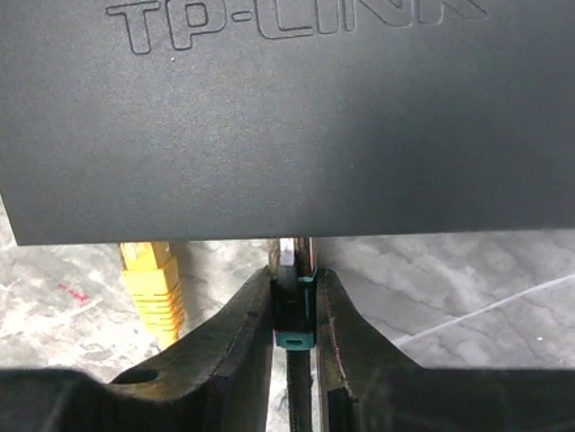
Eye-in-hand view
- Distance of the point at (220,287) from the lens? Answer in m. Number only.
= 0.160
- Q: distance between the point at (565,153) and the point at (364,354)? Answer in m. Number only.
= 0.060
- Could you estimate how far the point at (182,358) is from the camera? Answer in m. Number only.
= 0.084
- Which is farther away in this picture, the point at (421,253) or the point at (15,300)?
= point at (15,300)
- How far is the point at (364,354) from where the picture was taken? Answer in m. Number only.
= 0.084
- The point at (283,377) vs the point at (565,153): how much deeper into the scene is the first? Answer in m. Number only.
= 0.062
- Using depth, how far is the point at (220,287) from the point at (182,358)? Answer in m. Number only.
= 0.076
